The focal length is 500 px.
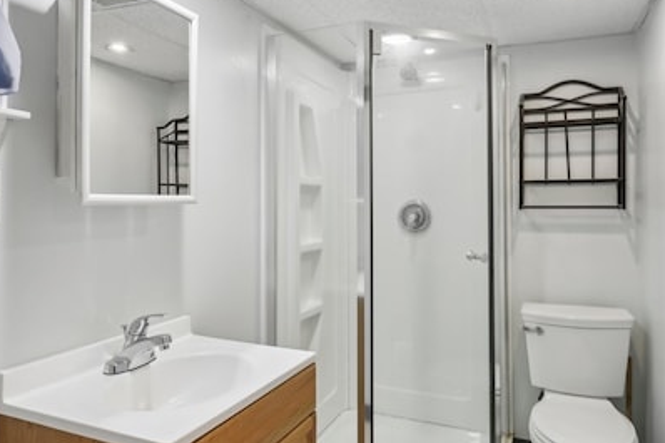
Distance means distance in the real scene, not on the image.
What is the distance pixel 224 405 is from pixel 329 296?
1.65 metres

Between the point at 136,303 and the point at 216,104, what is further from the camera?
the point at 216,104

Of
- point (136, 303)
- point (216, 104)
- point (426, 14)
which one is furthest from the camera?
point (426, 14)

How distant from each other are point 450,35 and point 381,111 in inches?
18.1

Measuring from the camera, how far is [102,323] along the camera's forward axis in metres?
1.46

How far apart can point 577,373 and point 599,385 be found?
10 cm

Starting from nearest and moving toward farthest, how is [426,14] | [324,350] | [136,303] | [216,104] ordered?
1. [136,303]
2. [216,104]
3. [426,14]
4. [324,350]

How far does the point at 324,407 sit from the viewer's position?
2727 mm

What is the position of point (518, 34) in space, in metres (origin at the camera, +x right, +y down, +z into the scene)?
(0.94, -0.95, 2.53)

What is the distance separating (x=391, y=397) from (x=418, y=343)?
0.99ft

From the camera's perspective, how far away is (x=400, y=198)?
255 cm

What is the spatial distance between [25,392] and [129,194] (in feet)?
1.83

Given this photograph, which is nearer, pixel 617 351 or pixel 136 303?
pixel 136 303

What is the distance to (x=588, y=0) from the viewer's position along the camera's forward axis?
6.92ft

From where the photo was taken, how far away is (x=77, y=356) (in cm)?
136

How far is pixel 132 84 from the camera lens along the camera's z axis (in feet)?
4.82

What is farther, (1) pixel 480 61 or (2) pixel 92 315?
(1) pixel 480 61

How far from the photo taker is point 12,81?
1089mm

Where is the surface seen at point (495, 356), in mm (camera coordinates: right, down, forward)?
(765, 633, 2425)

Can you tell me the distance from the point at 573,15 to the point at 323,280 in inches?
70.1

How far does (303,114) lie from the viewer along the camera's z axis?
255 cm

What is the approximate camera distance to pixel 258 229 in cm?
223

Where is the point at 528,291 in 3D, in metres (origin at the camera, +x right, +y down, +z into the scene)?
(1.03, 0.36, 2.70)
